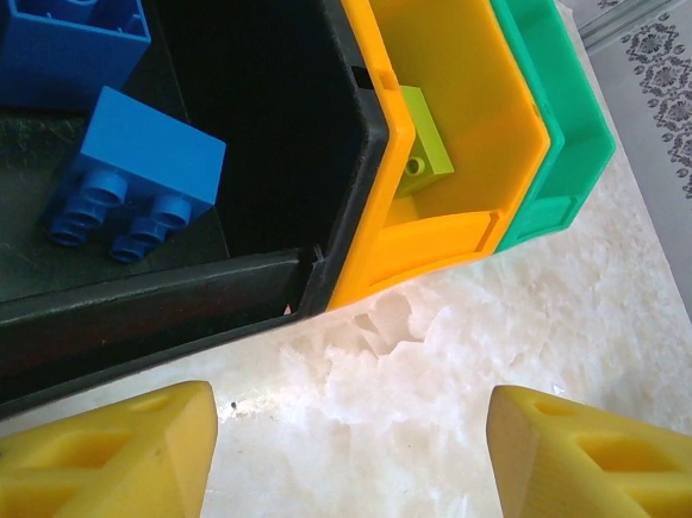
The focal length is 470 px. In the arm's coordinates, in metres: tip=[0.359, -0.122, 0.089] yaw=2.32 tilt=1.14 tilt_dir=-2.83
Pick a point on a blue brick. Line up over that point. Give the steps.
Blue brick: pixel (143, 175)
Spot straight below the gripper: (182, 435)
Gap right in the picture ≈ -0.044 m
Gap up in the picture ≈ 0.049 m
Picture right, in the arm's axes = (cos(yaw), sin(yaw)) = (cos(2.32), sin(2.32)) = (-0.681, 0.732)
Picture up, in the arm's axes = (-sin(yaw), cos(yaw)) = (-0.732, -0.681)
Move = gap right · picture right + gap up · picture up = -0.044 · (-0.681, 0.732) + 0.049 · (-0.732, -0.681) = (-0.006, -0.066) m
Target = tip + move = (0.359, -0.122) + (-0.006, -0.066) = (0.353, -0.188) m
Distance to move = √((-0.006)² + (-0.066)²) = 0.066 m
Lined up already (within 0.02 m)? 0.066 ≥ 0.02, so no
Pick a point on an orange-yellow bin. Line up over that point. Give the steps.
Orange-yellow bin: pixel (418, 8)
Spot straight below the gripper: (182, 435)
Gap right in the picture ≈ 0.062 m
Gap up in the picture ≈ 0.205 m
Picture right, in the arm's axes = (cos(yaw), sin(yaw)) = (cos(2.32), sin(2.32)) = (-0.681, 0.732)
Picture up, in the arm's axes = (-sin(yaw), cos(yaw)) = (-0.732, -0.681)
Move = gap right · picture right + gap up · picture up = 0.062 · (-0.681, 0.732) + 0.205 · (-0.732, -0.681) = (-0.192, -0.094) m
Target = tip + move = (0.359, -0.122) + (-0.192, -0.094) = (0.167, -0.216) m
Distance to move = √((-0.192)² + (-0.094)²) = 0.214 m
Lined up already (within 0.02 m)? 0.214 ≥ 0.02, so no
